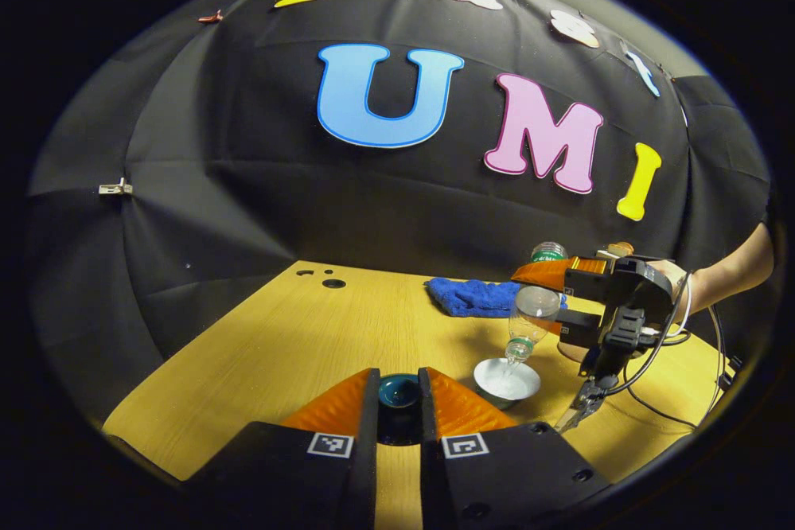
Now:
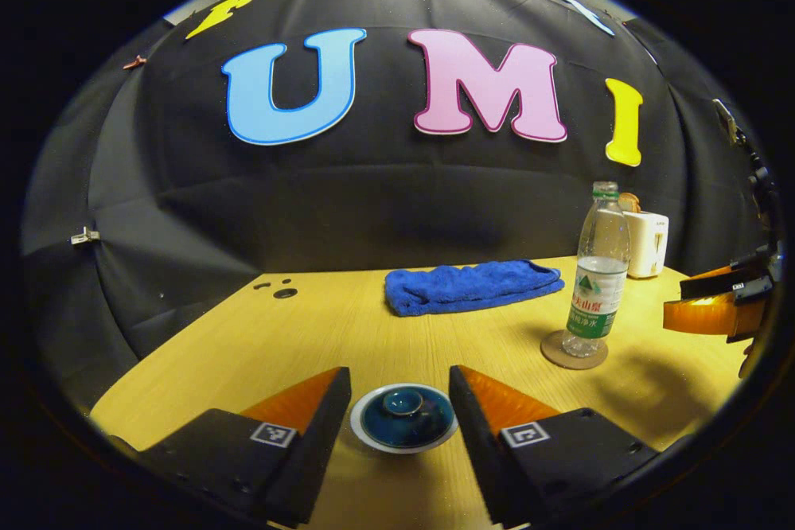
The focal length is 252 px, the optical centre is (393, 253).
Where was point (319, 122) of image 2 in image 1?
[407, 136]
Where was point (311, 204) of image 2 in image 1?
[376, 206]
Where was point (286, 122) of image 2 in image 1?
[376, 127]
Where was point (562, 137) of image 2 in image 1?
[587, 190]
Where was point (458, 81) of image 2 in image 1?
[525, 129]
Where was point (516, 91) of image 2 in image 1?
[565, 146]
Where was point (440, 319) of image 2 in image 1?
[482, 322]
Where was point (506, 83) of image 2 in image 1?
[560, 138]
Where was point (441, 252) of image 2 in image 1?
[469, 267]
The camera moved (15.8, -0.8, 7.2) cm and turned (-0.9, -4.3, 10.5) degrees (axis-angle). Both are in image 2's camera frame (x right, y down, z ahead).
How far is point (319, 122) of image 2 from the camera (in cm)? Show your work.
Same point in image 1: (407, 136)
Lens distortion: too large to triangulate
Estimated depth ≈ 42.2 cm
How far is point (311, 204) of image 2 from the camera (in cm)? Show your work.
Same point in image 1: (376, 206)
Lens distortion: too large to triangulate
Estimated depth ≈ 52.1 cm
